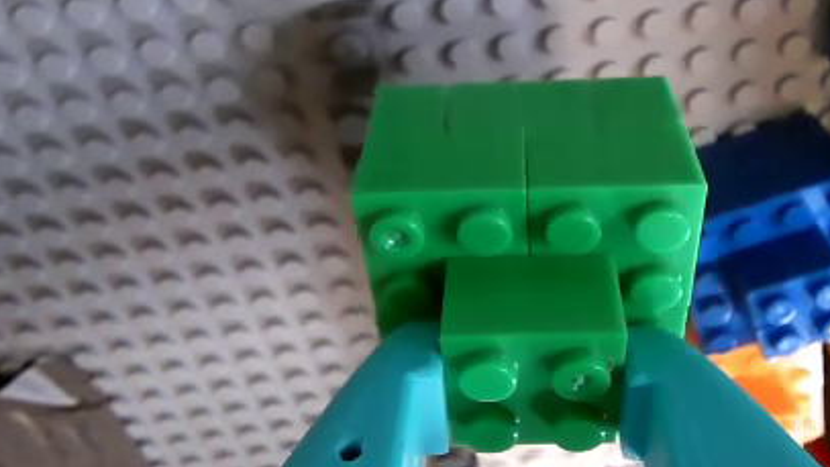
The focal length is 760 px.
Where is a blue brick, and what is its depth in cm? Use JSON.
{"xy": [786, 262], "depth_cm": 11.8}
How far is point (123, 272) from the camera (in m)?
0.145
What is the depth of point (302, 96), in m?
0.125
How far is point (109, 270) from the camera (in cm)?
14.2
